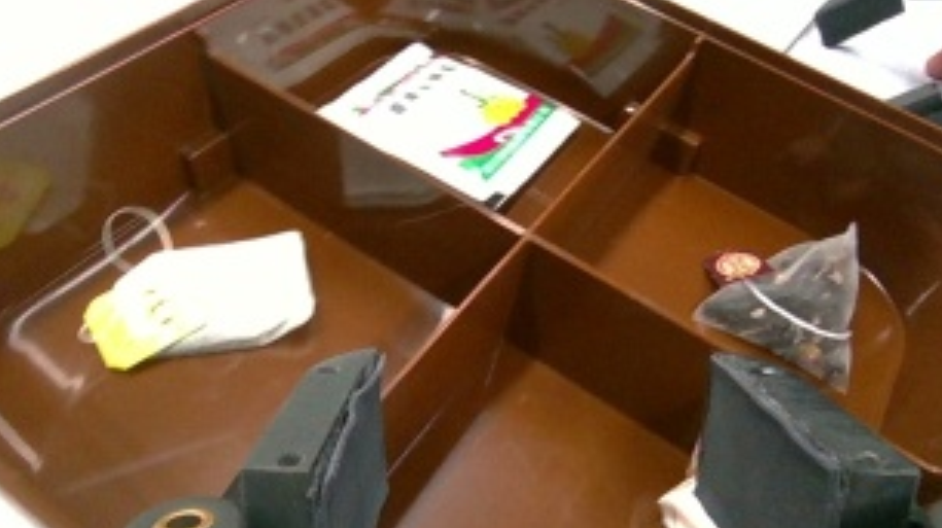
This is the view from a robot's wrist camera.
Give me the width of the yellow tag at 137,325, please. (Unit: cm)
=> Approximately 2.4 centimeters.
